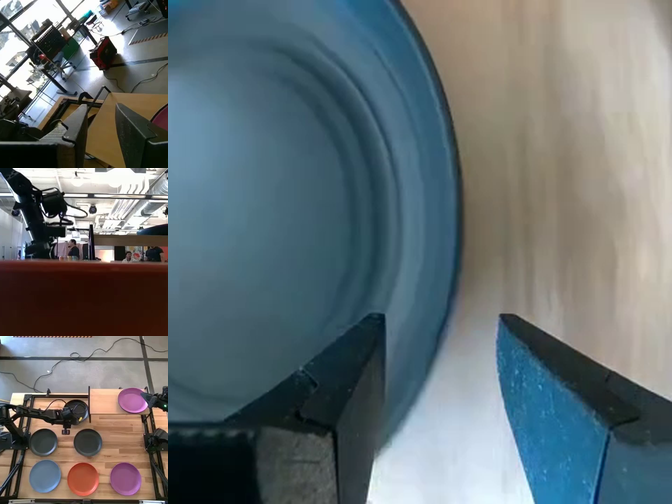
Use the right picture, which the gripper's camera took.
Does the plate at [207, 210] lie on the left-hand or right-hand side of the gripper?

Left

How far is the plate at [207, 210] in front of your fingers, counting only the direction they point?

7.1 centimeters

